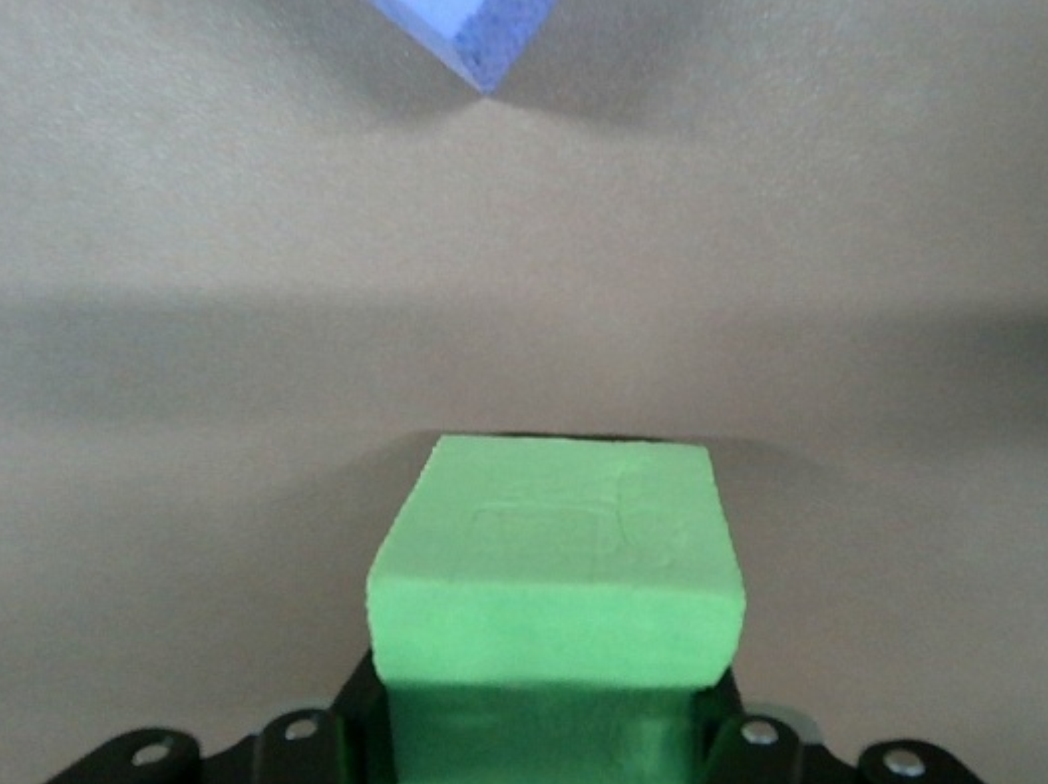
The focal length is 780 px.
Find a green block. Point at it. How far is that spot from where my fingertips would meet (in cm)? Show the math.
Where the fingertips would meet: at (550, 687), depth ≈ 16.4 cm
Green block: at (556, 600), depth ≈ 12.0 cm
Forward = object depth - fingertip depth = 12.0 - 16.4 = -4.4 cm
Right of the fingertips ≈ 0.4 cm
Down from the fingertips ≈ -3.0 cm
Distance = √(forward² + right² + down²) = √((-4.4)² + 0.4² + (-3.0)²) = 5.3 cm
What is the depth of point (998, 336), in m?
0.190
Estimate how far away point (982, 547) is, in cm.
20.2
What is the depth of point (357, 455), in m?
0.192
